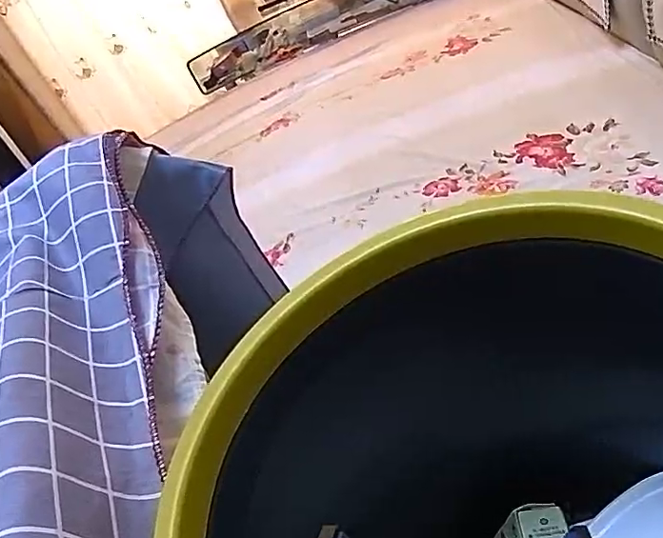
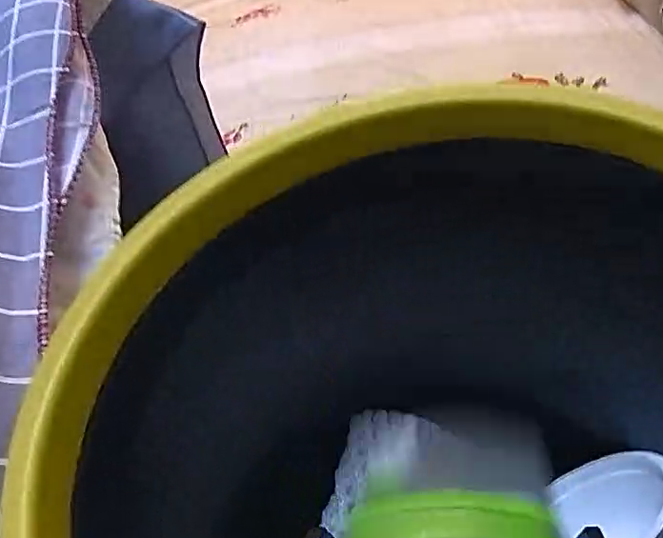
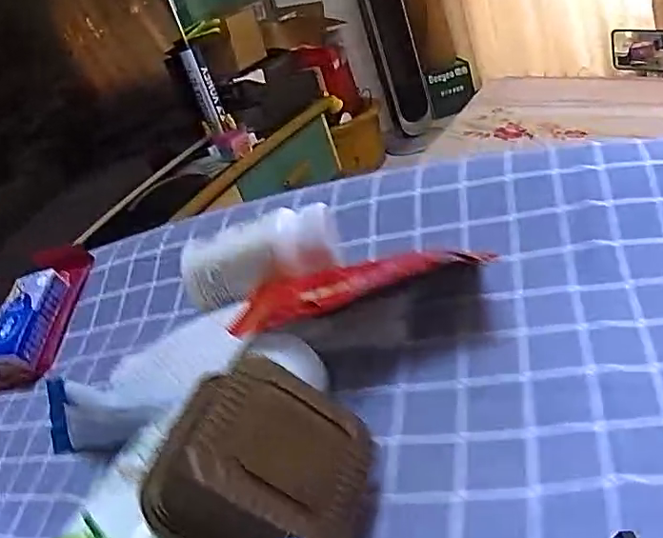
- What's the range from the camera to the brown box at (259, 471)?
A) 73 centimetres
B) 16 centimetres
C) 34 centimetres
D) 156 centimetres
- B
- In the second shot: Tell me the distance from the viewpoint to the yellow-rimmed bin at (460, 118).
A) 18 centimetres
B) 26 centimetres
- A
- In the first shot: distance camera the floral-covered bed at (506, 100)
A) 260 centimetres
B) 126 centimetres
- B
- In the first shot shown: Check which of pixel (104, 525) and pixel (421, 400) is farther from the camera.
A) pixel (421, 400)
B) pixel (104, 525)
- A
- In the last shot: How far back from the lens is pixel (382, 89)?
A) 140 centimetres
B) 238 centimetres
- B
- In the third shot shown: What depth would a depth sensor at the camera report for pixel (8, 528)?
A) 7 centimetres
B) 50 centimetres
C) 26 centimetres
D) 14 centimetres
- C
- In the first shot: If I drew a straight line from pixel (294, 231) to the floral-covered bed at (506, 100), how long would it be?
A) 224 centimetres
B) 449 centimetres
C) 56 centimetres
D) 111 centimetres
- C
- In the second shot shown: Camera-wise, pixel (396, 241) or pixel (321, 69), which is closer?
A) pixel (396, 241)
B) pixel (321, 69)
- A
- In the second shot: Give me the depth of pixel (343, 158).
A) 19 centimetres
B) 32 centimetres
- A
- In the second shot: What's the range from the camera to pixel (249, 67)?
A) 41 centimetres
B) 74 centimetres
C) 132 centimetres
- C
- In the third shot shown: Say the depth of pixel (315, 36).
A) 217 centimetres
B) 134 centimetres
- A
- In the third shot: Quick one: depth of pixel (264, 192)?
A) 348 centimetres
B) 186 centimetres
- B
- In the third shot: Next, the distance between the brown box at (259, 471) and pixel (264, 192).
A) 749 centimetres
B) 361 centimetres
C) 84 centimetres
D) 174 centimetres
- D
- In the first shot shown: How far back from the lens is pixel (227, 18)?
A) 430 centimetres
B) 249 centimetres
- B
